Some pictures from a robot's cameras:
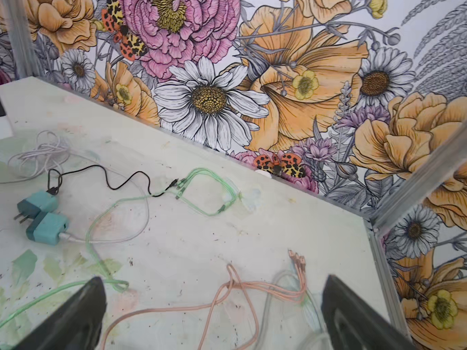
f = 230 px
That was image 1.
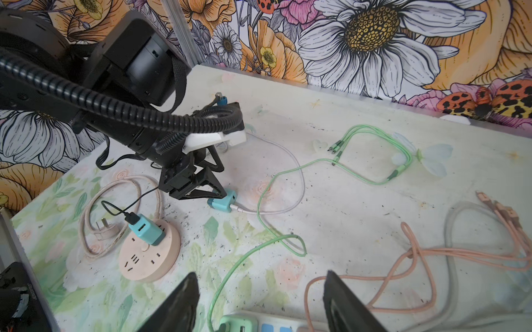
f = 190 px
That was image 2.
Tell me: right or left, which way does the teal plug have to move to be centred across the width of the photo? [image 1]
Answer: Right
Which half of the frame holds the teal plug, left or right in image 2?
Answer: Left
